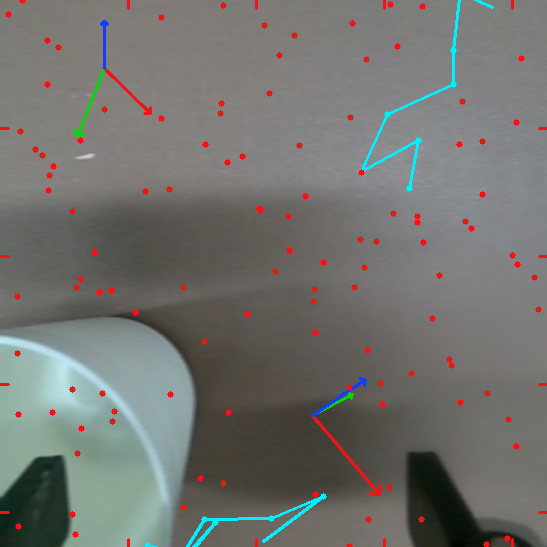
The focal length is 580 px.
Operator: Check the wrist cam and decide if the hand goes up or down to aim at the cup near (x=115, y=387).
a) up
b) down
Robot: a
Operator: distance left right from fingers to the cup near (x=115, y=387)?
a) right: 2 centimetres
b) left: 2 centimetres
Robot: b
